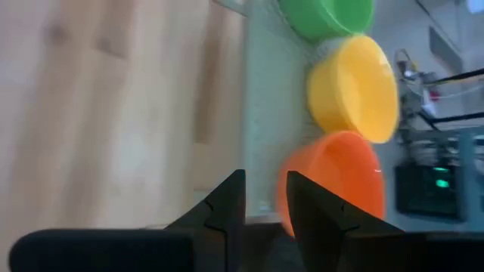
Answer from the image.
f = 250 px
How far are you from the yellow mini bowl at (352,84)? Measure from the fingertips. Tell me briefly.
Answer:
It's 24 cm.
